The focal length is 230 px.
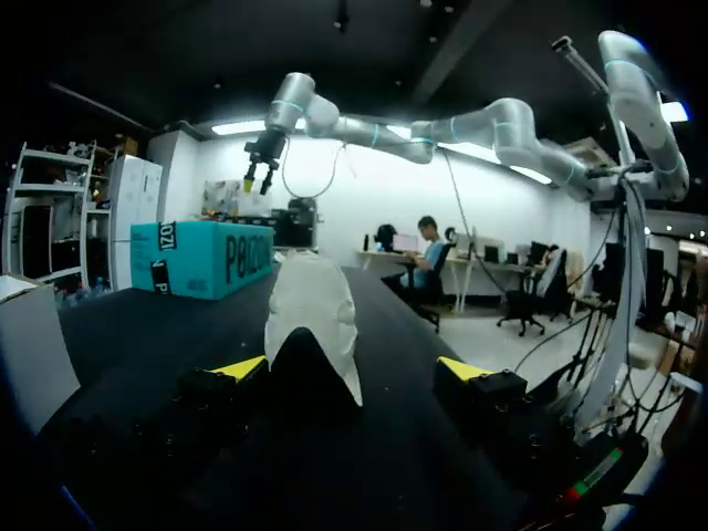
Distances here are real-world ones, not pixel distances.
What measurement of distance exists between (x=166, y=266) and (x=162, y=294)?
6.4 centimetres

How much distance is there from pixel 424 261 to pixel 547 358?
162.2cm

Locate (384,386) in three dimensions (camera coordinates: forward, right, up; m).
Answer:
(0.205, 0.029, -0.111)

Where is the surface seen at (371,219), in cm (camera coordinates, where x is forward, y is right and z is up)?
(333.1, 23.8, 75.5)

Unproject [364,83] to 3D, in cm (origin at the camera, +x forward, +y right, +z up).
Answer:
(262.1, 14.4, 277.3)

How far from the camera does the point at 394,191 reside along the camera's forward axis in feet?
10.818

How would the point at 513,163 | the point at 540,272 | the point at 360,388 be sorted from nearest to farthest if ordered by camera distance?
the point at 360,388, the point at 513,163, the point at 540,272

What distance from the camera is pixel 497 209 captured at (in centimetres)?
346.2

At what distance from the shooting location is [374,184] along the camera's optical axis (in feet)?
10.699

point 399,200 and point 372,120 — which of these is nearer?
point 372,120

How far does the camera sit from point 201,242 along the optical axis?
38.8 cm

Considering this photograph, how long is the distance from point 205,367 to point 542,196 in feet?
17.885

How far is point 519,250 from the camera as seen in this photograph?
11.638ft

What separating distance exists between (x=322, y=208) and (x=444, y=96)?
260.1cm

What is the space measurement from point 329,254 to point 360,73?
2.745 meters

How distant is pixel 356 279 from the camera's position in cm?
80.6

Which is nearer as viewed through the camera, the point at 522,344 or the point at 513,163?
the point at 513,163

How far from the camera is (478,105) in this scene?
2637 millimetres

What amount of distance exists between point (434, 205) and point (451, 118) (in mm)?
2992

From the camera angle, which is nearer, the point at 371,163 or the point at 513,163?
the point at 513,163

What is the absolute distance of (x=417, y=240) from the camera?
3232mm

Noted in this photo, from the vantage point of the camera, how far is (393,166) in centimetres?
323.9

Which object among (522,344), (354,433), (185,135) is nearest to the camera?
(354,433)
